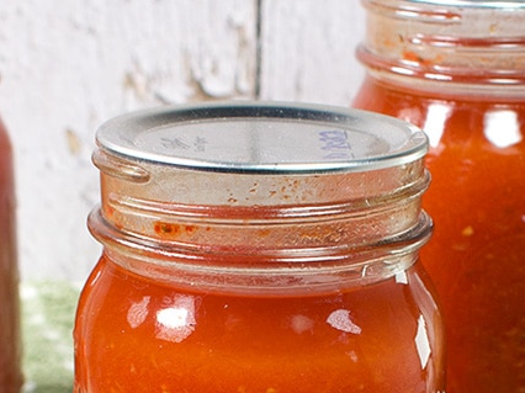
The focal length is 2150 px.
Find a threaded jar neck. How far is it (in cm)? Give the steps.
Position in the image: (263, 192)
Edge pixels: (102, 187), (420, 200)
Size in pixels = sqrt((420 - 102)**2 + (200 - 187)**2) = 318 px
Real size ~ 6.4 cm
Depth = focal length * real size / size in pixels = 2150 * 6.4 / 318 = 43.3 cm
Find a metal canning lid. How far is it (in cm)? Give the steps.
Position in the image: (260, 139)
Edge pixels: (97, 137), (425, 142)
Size in pixels = sqrt((425 - 97)**2 + (142 - 137)**2) = 328 px
Real size ~ 6.9 cm
Depth = focal length * real size / size in pixels = 2150 * 6.9 / 328 = 45.2 cm
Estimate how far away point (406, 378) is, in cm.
44.6
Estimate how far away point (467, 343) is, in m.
0.547
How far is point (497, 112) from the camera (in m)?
0.526
